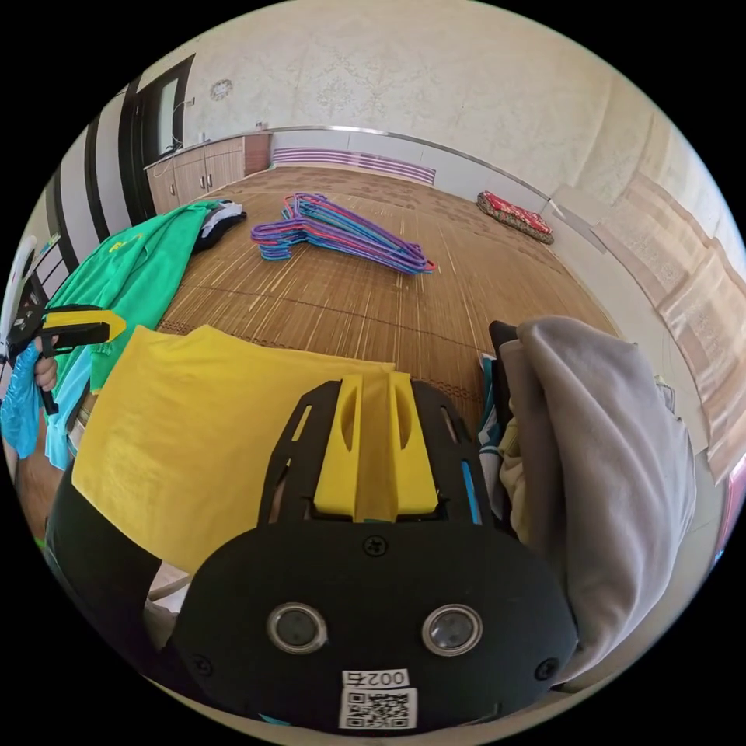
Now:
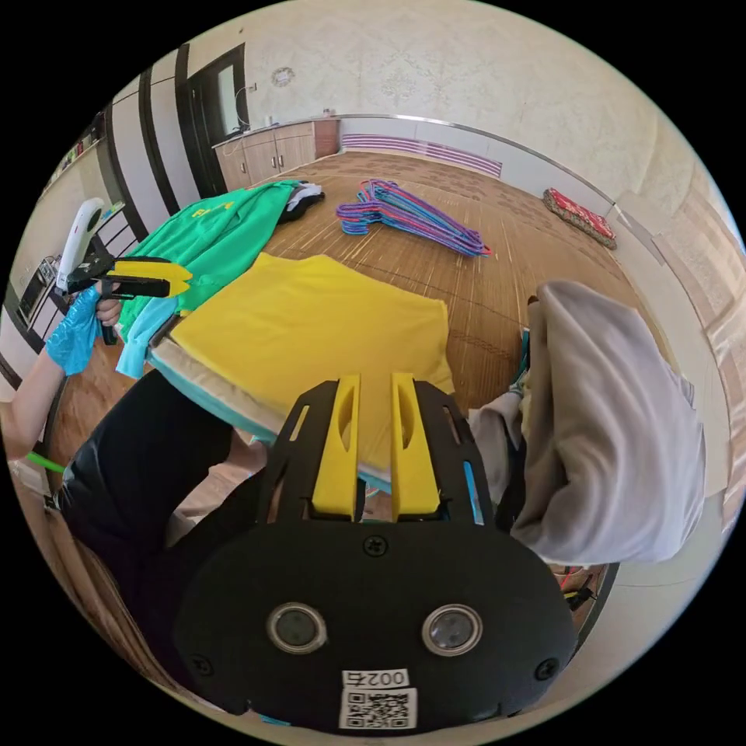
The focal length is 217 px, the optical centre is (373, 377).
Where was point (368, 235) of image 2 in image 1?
[291, 260]
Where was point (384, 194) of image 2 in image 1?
[311, 209]
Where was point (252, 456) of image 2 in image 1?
hidden
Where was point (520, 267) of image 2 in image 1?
[465, 279]
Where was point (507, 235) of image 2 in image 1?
[447, 244]
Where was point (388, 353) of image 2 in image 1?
hidden
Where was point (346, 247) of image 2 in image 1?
[265, 277]
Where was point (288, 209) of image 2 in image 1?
[203, 235]
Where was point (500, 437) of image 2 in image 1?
hidden
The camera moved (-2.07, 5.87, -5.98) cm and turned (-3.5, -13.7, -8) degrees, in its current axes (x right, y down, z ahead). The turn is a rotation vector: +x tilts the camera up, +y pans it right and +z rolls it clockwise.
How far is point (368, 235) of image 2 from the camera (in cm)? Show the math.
Same point in image 1: (291, 260)
Lens distortion: too large to triangulate
Estimated depth ≈ 41.7 cm
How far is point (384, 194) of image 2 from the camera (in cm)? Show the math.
Same point in image 1: (311, 209)
Lens distortion: too large to triangulate
Estimated depth ≈ 51.1 cm
